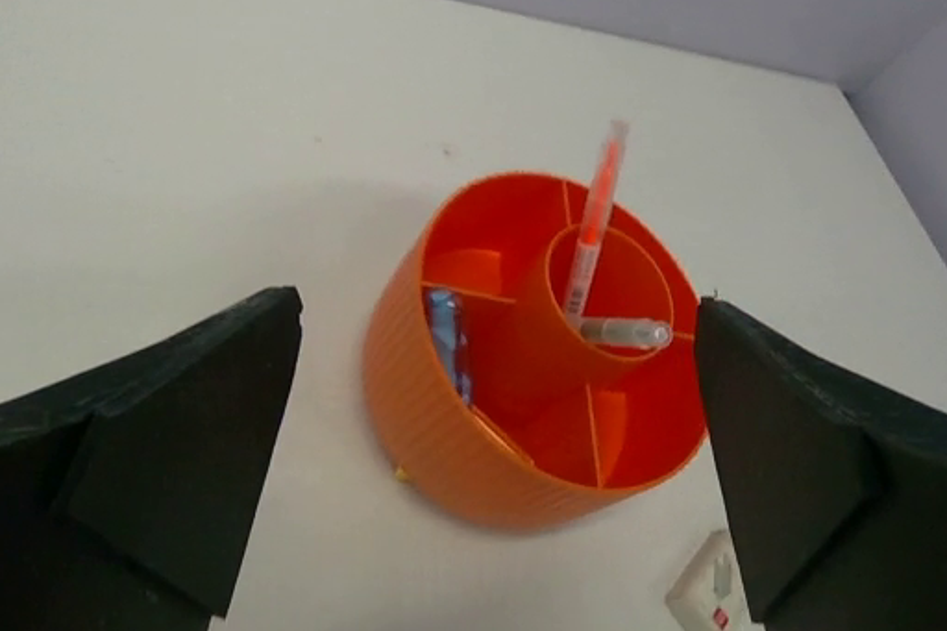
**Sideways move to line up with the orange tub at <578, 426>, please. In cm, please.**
right by 2.8 cm

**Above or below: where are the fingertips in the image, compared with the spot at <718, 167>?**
below

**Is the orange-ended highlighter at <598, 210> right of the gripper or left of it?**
right

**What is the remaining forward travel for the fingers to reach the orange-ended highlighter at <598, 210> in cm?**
11.3 cm

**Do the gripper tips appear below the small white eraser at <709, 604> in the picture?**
no

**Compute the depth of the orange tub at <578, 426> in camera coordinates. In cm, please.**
29.2 cm

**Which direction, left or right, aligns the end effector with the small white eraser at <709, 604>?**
right

